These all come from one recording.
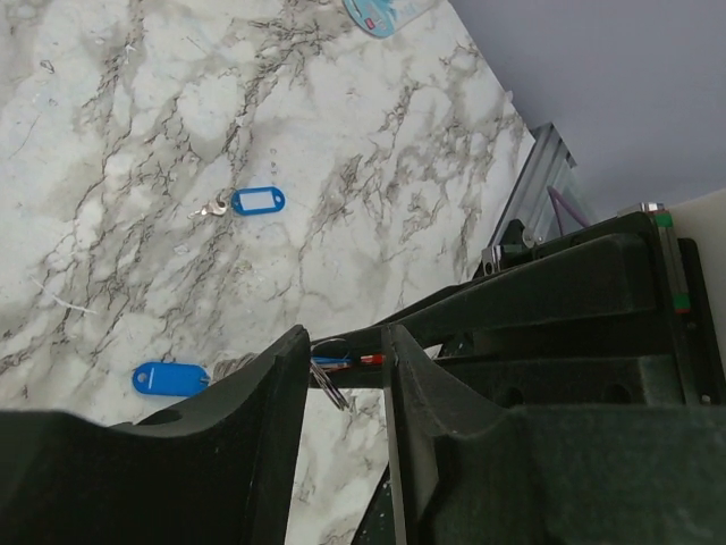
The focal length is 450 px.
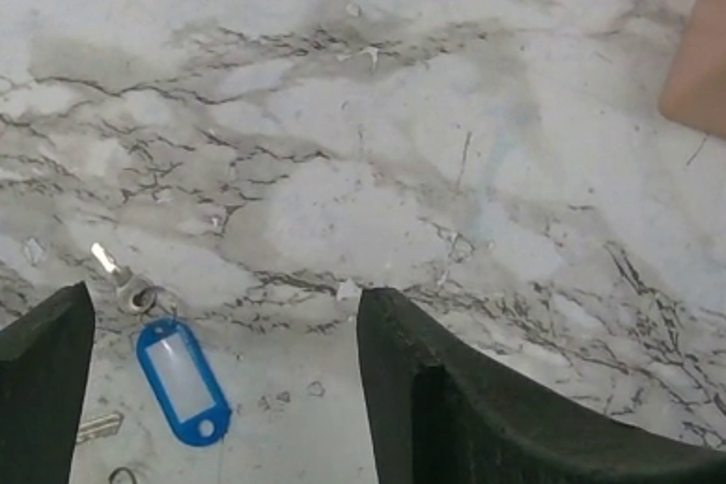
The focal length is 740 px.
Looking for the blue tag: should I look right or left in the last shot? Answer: Left.
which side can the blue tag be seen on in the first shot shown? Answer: Left.
